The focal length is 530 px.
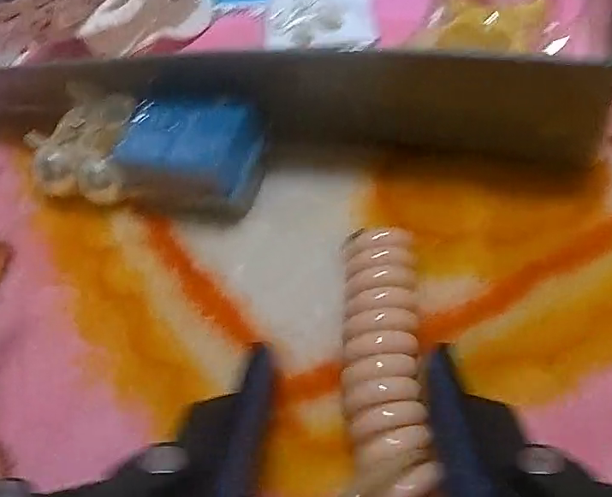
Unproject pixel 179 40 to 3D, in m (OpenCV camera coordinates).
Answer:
(-0.056, -0.089, 0.209)

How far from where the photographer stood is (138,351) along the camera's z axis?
13.8cm

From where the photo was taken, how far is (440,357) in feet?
0.36

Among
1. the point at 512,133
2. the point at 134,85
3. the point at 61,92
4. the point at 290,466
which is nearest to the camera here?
the point at 290,466

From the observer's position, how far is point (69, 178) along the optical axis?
0.555 feet

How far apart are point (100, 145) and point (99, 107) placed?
15 millimetres

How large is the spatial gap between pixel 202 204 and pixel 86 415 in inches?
2.82

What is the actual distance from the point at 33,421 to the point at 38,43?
16.2 cm

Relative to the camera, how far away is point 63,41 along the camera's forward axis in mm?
201

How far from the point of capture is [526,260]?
12.6cm

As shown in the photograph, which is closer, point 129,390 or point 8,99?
point 129,390

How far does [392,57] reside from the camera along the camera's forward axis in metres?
0.12

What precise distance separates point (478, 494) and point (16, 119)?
0.790ft

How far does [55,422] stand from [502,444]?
117 mm

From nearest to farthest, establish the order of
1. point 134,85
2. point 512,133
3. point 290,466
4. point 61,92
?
point 290,466, point 512,133, point 134,85, point 61,92

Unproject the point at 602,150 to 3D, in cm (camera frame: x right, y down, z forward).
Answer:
(8.9, -2.9, 13.9)

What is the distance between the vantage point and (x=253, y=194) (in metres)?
0.16

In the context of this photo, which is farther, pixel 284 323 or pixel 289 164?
pixel 289 164

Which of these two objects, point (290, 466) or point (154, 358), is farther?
point (154, 358)

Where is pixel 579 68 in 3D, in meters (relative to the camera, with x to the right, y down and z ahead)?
(0.064, -0.043, 0.107)

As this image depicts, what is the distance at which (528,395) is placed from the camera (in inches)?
4.25

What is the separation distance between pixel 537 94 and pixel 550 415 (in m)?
0.08

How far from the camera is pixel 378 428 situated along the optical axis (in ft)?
0.33
